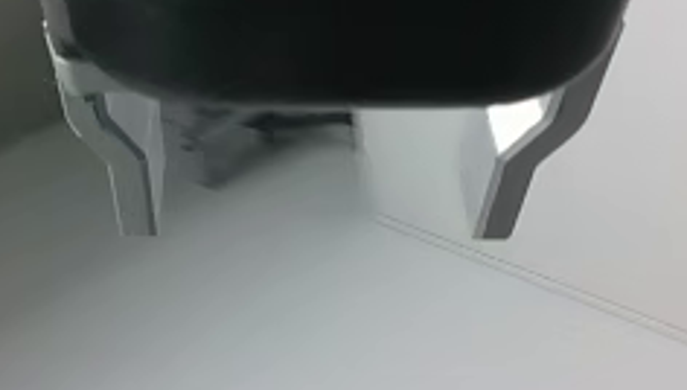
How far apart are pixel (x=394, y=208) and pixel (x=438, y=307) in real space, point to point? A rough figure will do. Approximately 0.3 m
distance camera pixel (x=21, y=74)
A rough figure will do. Approximately 2.3 m
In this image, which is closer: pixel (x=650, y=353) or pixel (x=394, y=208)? Pixel (x=650, y=353)
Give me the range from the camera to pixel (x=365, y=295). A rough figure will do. Approximately 1.7 m
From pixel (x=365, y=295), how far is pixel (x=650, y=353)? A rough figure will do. Approximately 0.5 m
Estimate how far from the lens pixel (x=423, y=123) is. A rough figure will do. Approximately 1.7 m
